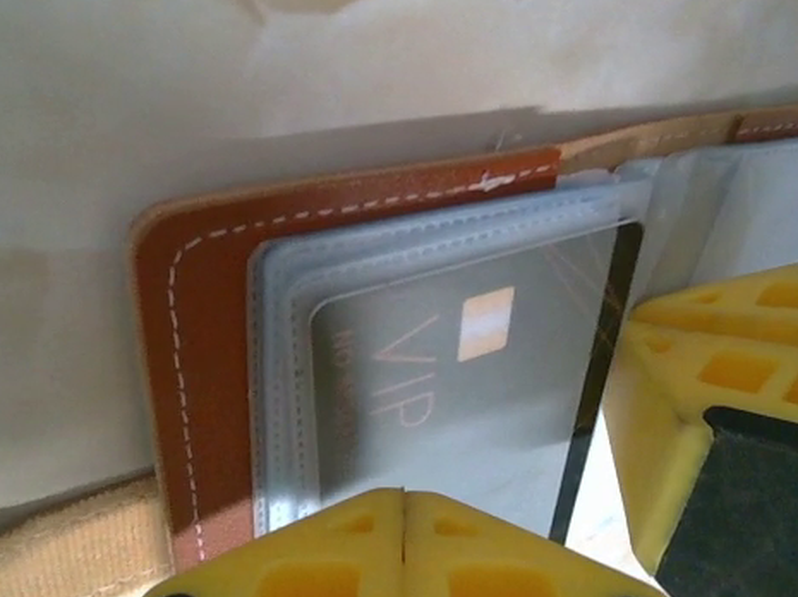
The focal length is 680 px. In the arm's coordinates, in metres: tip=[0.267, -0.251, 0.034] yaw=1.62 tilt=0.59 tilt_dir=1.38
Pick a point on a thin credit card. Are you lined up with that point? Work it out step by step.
Thin credit card: at (453, 374)
Where the gripper would land: (371, 480)
Gap right in the picture ≈ 0.015 m
Gap up in the picture ≈ 0.013 m
Picture right, in the arm's axes = (cos(yaw), sin(yaw)) = (cos(1.62), sin(1.62)) = (-0.049, 0.999)
Picture up, in the arm's axes = (-sin(yaw), cos(yaw)) = (-0.999, -0.049)
Move = gap right × picture right + gap up × picture up = 0.015 × (-0.049, 0.999) + 0.013 × (-0.999, -0.049) = (-0.014, 0.014) m
Goal = tip + move = (0.267, -0.251) + (-0.014, 0.014) = (0.253, -0.237) m
Distance to move = √((-0.014)² + 0.014²) = 0.01980 m
Lined up (within 0.02 m)? 0.01980 < 0.02, so yes
